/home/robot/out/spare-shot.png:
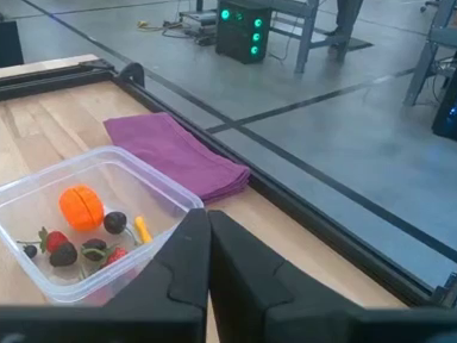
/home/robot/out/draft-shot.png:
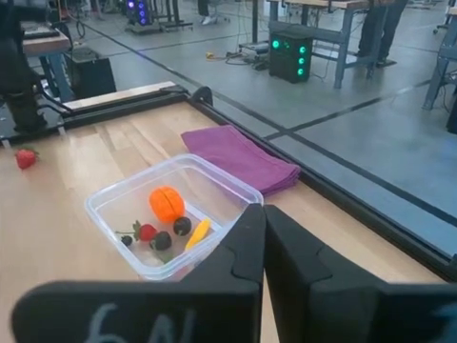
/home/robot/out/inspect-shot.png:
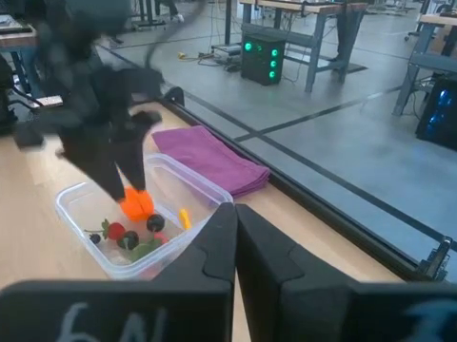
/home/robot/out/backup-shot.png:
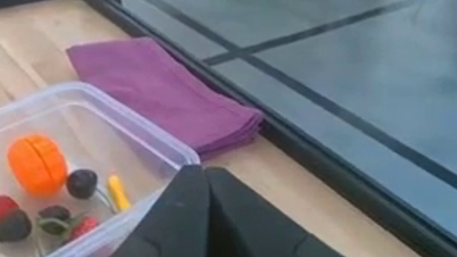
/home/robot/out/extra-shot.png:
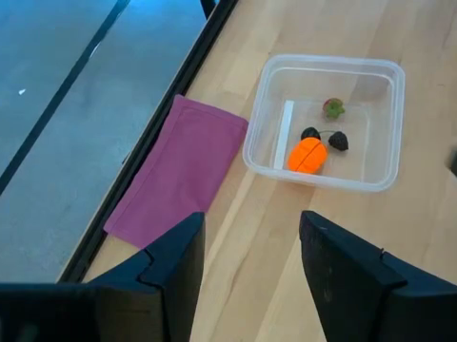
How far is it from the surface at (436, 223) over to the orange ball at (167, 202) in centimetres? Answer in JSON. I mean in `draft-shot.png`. {"result_cm": 170.9}
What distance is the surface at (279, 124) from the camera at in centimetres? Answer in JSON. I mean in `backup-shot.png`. {"result_cm": 51.6}
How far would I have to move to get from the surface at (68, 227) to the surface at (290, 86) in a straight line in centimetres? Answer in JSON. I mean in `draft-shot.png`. {"result_cm": 328.2}
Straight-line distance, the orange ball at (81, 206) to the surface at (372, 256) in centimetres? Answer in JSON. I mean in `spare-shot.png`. {"result_cm": 31.0}
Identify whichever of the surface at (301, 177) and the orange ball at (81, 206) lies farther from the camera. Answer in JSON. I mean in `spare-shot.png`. {"result": "surface at (301, 177)"}
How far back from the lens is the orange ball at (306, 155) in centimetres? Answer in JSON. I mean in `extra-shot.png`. {"result_cm": 37.0}
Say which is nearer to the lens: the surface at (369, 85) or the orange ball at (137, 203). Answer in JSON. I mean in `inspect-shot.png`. {"result": "orange ball at (137, 203)"}
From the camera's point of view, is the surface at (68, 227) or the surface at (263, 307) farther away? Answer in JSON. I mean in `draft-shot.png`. {"result": "surface at (68, 227)"}
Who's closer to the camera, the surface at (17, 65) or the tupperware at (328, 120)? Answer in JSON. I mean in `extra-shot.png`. {"result": "tupperware at (328, 120)"}
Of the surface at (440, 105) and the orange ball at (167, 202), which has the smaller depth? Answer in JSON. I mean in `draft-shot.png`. {"result": "orange ball at (167, 202)"}
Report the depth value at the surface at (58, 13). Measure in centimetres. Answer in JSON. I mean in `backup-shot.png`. {"result_cm": 73.1}
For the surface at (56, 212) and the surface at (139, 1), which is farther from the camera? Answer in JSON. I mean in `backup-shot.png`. {"result": "surface at (139, 1)"}
